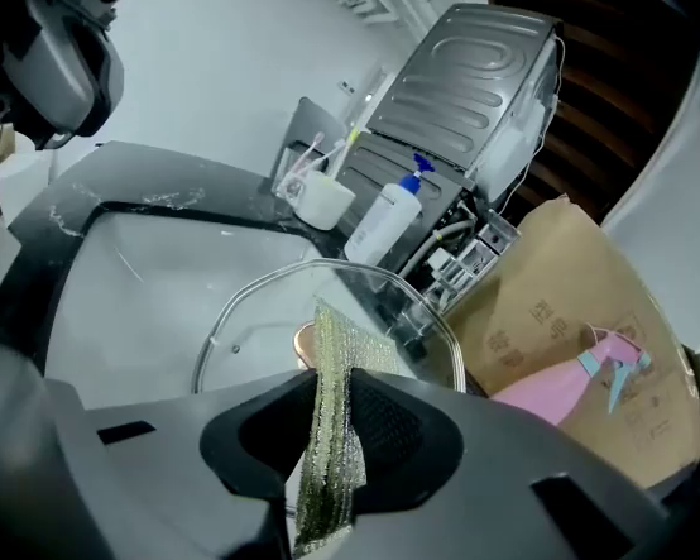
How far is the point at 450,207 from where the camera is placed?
0.519 meters

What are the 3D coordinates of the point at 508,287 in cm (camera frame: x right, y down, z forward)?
(22.7, 1.3, 23.2)

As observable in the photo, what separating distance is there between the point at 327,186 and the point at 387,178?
414 mm

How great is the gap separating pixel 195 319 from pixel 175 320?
25mm

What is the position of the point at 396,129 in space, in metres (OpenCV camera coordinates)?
(0.177, -0.552, 0.585)

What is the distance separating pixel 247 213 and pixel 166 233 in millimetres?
117

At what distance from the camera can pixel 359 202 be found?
0.706 meters

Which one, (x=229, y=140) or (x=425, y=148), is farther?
(x=229, y=140)

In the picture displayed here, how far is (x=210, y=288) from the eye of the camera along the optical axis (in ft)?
0.733

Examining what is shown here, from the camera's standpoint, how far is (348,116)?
1825 mm

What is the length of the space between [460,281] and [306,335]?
189mm

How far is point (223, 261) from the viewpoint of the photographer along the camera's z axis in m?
0.237

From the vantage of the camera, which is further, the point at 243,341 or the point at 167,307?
the point at 243,341

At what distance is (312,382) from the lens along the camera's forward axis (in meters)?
0.098

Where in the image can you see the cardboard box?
[555, 317]

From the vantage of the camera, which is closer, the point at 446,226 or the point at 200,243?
the point at 200,243

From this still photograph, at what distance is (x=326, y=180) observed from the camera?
1.012ft

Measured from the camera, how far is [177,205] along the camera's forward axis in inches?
6.72
